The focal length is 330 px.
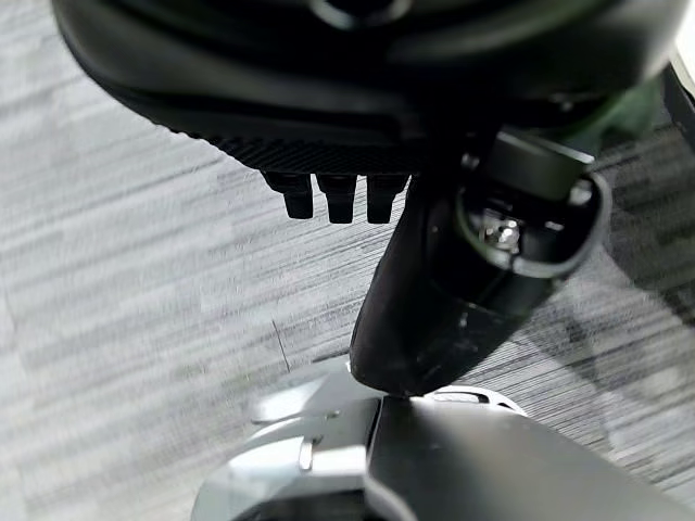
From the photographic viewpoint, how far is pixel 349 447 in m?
0.092

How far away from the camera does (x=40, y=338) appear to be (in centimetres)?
61.9

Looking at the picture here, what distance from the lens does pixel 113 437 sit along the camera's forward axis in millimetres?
589

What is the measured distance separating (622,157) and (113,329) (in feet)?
3.350

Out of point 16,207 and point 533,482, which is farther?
point 16,207

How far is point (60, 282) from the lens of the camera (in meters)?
0.633

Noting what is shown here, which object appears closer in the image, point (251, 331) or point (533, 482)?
point (533, 482)

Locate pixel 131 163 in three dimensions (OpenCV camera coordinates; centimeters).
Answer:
(-45.7, -21.6, 65.3)

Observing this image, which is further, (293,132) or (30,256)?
(30,256)

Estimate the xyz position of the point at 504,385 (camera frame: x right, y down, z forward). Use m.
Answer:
(0.248, 0.198, 0.576)

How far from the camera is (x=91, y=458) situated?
584mm

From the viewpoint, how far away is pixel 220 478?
0.104 metres

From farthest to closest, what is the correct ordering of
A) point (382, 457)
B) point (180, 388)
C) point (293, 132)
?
point (180, 388)
point (382, 457)
point (293, 132)

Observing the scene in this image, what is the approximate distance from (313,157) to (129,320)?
704 mm

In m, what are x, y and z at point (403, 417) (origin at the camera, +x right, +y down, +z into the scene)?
(0.013, 0.045, 0.102)

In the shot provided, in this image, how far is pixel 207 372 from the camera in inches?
23.53

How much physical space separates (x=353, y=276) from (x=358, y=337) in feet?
1.655

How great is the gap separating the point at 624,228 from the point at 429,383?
2.313 ft

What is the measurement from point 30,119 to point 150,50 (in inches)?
37.76

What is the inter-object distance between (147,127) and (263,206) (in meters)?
0.293

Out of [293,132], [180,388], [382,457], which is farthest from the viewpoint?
[180,388]

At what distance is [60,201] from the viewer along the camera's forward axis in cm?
65.3

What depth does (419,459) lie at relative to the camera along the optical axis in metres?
0.080
